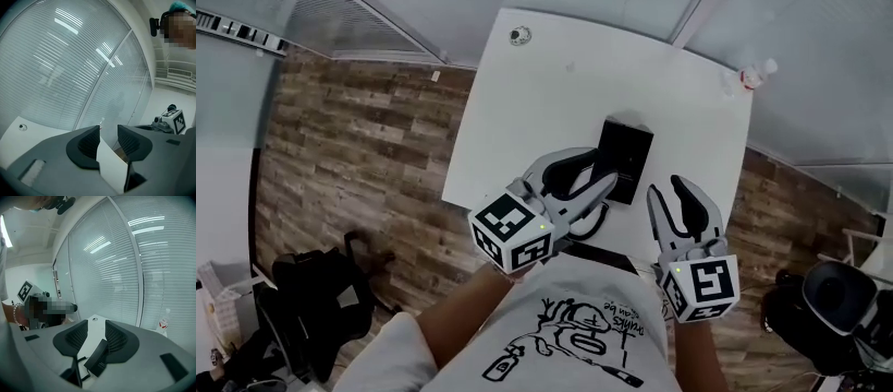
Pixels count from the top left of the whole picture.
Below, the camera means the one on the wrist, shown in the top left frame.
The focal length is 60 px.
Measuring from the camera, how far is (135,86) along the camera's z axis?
0.945m

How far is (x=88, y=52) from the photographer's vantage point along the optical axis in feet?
1.440

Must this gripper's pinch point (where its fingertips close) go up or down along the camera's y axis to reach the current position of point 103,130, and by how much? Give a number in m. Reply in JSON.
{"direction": "down", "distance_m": 0.440}

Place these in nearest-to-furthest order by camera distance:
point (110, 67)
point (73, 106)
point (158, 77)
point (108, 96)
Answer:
point (73, 106) < point (110, 67) < point (108, 96) < point (158, 77)

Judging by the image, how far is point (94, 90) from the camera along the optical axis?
1.727ft

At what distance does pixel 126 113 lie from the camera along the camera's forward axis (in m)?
0.992

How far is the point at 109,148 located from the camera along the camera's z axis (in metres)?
0.459

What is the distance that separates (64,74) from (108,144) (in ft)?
4.584

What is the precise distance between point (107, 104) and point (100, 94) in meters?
0.175

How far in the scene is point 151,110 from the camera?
158.2 centimetres

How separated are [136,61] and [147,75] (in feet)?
2.307

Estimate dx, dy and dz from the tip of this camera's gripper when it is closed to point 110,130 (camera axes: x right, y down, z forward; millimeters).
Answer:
(180, 511, 786)

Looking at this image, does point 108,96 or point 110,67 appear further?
point 108,96

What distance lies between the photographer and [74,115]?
53.8 cm

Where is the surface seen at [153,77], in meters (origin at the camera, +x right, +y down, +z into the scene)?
(2.111, -0.791, 1.524)

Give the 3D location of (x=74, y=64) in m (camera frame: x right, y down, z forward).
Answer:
(-0.199, -0.267, 0.422)

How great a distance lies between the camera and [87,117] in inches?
24.24

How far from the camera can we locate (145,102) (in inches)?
60.15

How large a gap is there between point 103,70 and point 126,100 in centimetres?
63.2

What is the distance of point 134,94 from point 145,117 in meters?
1.444

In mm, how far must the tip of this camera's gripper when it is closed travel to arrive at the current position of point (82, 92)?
459

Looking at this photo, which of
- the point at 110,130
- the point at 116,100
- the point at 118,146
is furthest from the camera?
the point at 118,146

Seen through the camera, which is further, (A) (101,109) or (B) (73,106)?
(A) (101,109)

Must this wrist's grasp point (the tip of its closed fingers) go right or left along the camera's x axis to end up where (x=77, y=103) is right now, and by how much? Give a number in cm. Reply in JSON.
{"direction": "left", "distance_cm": 21.7}

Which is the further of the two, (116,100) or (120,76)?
(116,100)

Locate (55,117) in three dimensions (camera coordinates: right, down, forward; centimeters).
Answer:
(-37.3, 16.7, 45.3)

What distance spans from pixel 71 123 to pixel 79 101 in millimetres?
238
